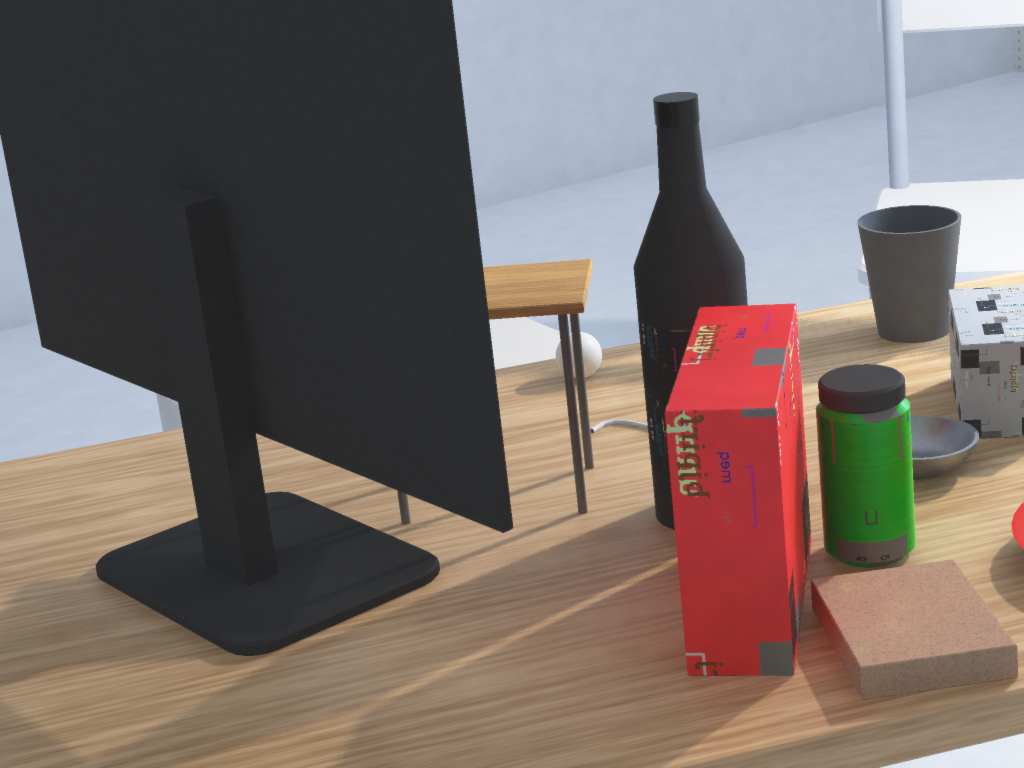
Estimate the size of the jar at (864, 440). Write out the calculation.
Physical span ≈ 13.2 cm
Edges: (861, 364), (869, 566)
Apparent span = √((869 - 861)² + (566 - 364)²) = 202 px
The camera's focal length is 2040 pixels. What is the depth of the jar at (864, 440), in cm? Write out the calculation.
Depth = focal length · physical span / apparent span = 2040 · 13.2 / 202 = 133.3 cm
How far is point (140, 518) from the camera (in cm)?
156.1
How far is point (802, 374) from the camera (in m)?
1.70
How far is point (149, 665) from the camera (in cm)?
132.4
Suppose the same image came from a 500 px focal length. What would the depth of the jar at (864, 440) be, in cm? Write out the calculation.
Depth = focal length · physical span / apparent span = 500 · 13.2 / 202 = 32.7 cm
